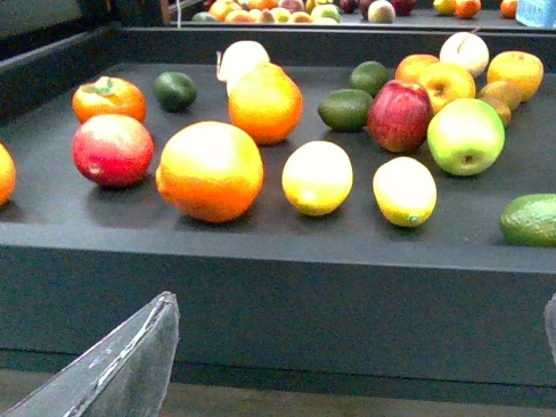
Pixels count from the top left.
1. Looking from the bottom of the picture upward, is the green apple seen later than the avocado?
Yes
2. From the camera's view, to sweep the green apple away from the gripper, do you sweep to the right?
Yes
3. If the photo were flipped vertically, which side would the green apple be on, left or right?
Right
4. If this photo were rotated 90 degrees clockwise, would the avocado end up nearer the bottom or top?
Bottom
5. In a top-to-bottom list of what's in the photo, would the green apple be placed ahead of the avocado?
Yes
